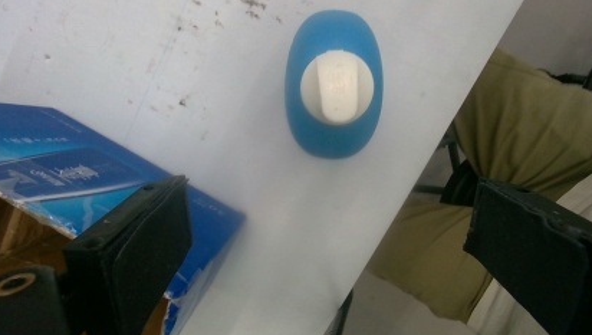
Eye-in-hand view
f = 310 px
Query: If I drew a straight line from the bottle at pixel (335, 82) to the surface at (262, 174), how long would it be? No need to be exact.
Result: 21 centimetres
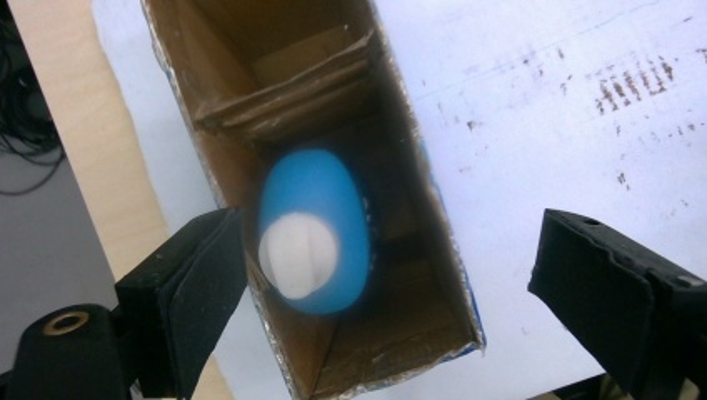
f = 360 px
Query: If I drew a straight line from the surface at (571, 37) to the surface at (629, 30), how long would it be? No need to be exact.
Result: 5 centimetres
